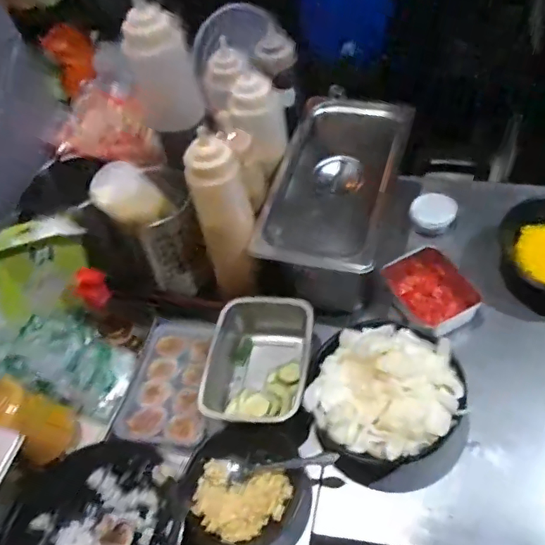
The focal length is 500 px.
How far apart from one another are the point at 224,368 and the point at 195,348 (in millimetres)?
64

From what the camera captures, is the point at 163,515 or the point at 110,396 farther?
the point at 110,396

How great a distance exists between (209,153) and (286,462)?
38.3cm

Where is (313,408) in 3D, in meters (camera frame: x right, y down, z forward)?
(0.051, 0.166, 0.595)

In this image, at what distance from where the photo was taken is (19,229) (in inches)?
26.15

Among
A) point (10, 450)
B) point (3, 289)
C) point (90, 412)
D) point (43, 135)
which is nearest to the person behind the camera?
point (10, 450)

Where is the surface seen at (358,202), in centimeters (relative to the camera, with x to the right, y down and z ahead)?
(12.8, -10.1, 72.7)

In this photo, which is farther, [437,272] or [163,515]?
[437,272]

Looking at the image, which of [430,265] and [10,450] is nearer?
[10,450]

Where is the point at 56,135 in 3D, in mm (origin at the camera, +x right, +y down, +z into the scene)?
(-318, -203, 813)

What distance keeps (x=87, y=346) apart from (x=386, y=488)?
441 mm

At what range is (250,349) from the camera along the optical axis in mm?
755

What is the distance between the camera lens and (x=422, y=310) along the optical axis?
74.4 centimetres

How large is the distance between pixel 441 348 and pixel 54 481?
1.637 ft

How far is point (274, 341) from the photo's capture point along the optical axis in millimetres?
774

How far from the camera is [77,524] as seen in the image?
599mm

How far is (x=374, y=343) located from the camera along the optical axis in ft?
1.992

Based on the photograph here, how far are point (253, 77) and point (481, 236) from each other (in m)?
0.430

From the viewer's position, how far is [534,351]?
690mm

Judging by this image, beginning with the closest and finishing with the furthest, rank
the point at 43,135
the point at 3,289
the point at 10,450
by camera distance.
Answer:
the point at 10,450, the point at 3,289, the point at 43,135

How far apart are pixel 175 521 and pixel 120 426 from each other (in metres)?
0.161

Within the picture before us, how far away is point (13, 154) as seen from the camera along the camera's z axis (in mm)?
745

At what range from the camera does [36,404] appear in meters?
0.626
